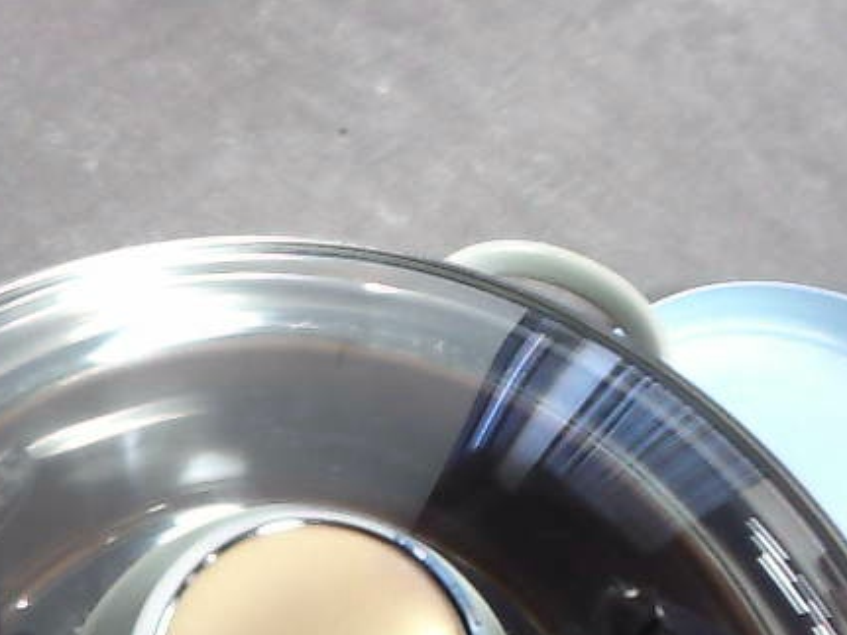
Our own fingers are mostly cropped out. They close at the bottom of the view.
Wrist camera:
How far ahead along the tool axis is the lid at (105, 404) from the TCP? (Unit: centimeters) A rough figure will do. Reply in plain English. 8 centimeters.
What's the horizontal offset of the light-blue plate at (812, 364) from the tool tip in this view? (Unit: centimeters) A rough figure will do. Reply in plain English. For the light-blue plate at (812, 364): 22 centimeters right.
How far ahead of the fingertips, in the direction they point, is the light-blue plate at (812, 364)? (Unit: centimeters) A rough figure will do. Reply in plain English. About 25 centimeters along the axis.
What translation, sideways and vertical only, points the jaws at the lid at (105, 404)? (Unit: centimeters) A rough figure will do. Reply in plain English. Needs 4 centimeters left and 1 centimeter up to point at the lid at (105, 404).
